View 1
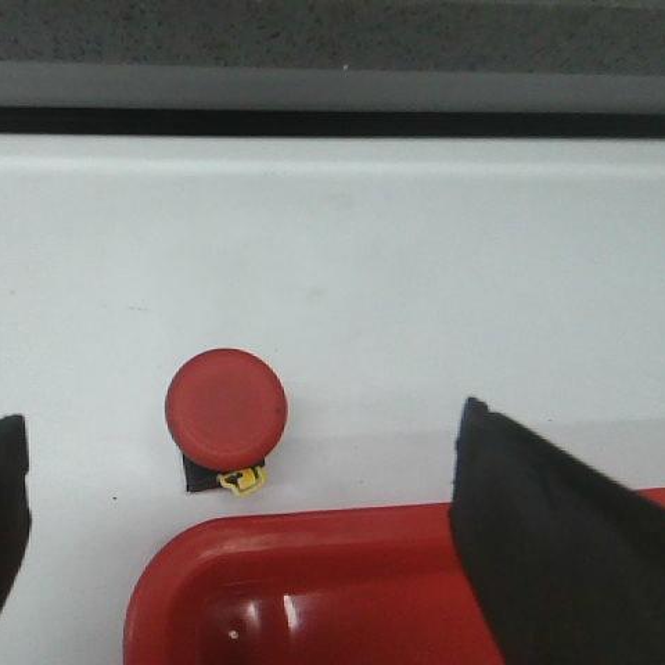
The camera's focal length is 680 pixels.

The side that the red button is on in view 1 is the left.
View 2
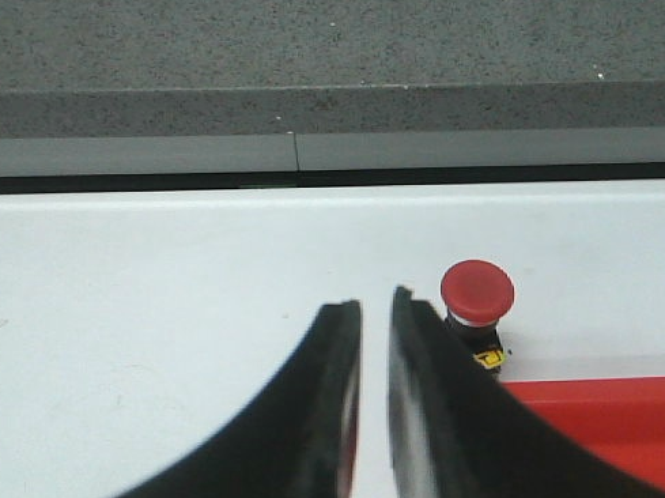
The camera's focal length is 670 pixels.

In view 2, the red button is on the right.
